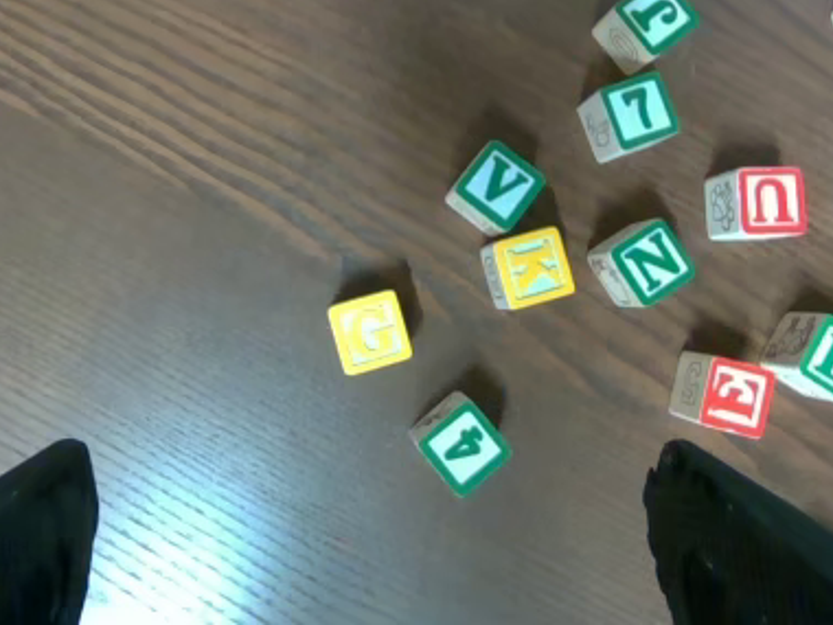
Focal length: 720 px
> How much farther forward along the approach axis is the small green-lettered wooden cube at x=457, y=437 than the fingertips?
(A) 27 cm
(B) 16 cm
(B)
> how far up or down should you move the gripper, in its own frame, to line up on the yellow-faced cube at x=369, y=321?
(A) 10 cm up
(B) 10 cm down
(B)
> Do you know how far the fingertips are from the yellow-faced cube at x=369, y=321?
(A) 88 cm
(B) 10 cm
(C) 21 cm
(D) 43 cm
(C)
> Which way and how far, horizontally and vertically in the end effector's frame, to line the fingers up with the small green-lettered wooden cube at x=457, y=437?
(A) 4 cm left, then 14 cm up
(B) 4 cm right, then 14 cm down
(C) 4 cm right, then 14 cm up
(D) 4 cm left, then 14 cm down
(B)
